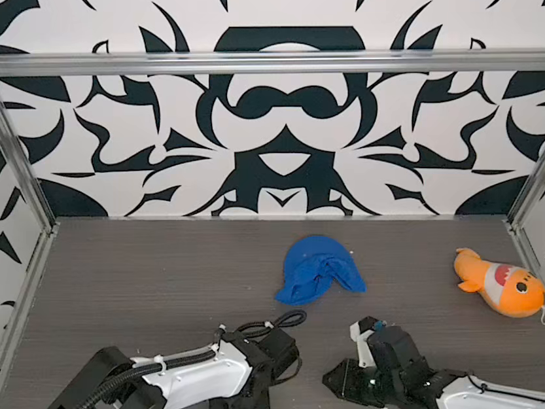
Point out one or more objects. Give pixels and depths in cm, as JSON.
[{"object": "blue crumpled cloth", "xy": [312, 262], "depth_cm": 107.1}, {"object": "orange fish plush toy", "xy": [513, 290], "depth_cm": 100.1}]
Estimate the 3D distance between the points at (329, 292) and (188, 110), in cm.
50.1
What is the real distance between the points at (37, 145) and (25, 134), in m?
0.034
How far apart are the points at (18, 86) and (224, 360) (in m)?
0.769
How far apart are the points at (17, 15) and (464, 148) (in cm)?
96.1
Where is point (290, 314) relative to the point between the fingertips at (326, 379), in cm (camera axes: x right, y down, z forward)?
-7.2, -13.0, -10.0
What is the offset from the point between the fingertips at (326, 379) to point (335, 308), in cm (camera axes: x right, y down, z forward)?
4.3, -11.8, 17.5
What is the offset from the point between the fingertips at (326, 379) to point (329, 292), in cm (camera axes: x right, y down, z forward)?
3.2, -15.3, 20.3
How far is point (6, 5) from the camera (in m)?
0.889
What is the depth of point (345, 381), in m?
0.810
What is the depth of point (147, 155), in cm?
115.0
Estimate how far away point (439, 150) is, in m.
1.160
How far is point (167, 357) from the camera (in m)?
0.570
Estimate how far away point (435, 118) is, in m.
1.077
